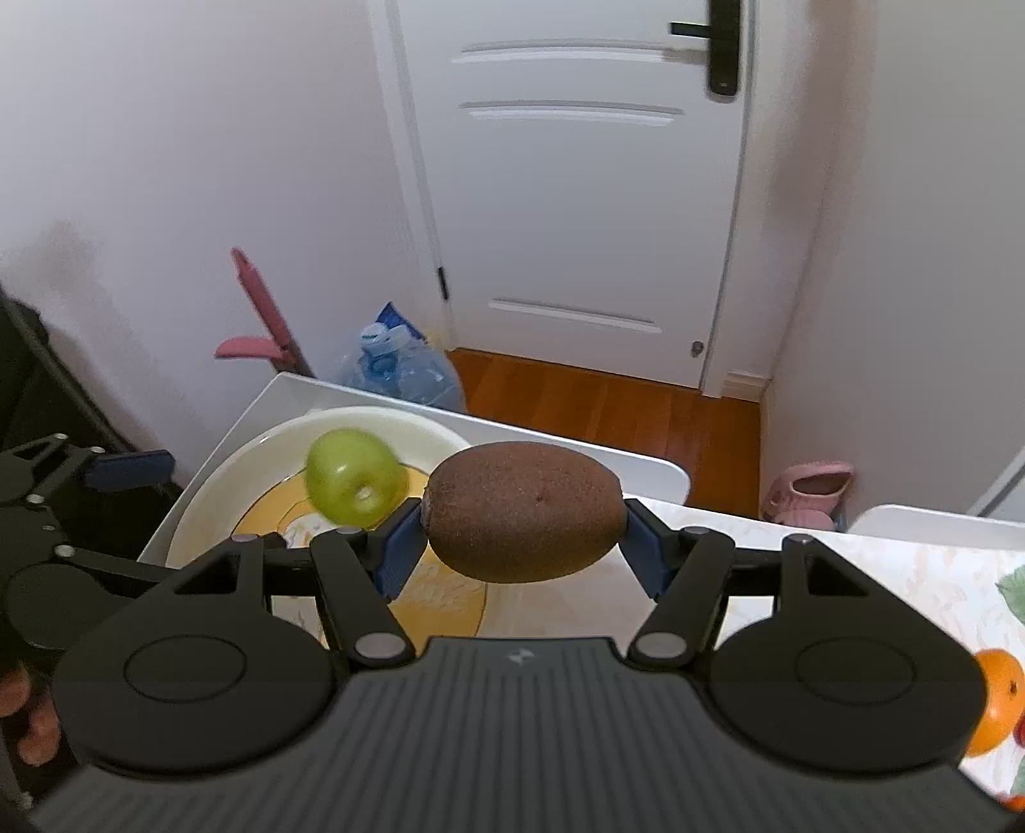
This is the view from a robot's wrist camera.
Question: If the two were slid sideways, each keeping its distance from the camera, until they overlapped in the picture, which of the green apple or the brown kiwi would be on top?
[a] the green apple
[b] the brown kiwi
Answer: b

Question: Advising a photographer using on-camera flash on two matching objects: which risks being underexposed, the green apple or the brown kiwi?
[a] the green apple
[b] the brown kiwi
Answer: a

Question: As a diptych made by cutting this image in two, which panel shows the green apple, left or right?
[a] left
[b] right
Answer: a

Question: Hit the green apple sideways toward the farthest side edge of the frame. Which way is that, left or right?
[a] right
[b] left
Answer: a

